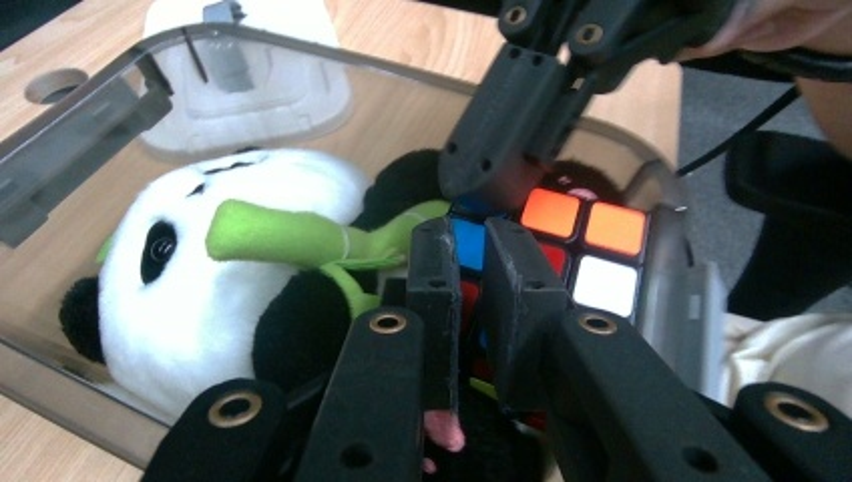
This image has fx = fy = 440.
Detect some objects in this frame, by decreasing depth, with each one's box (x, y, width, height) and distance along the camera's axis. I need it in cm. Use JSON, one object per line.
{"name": "clear plastic container", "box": [0, 26, 681, 440], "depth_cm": 21.1}
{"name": "panda plush toy", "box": [60, 149, 485, 331], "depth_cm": 15.9}

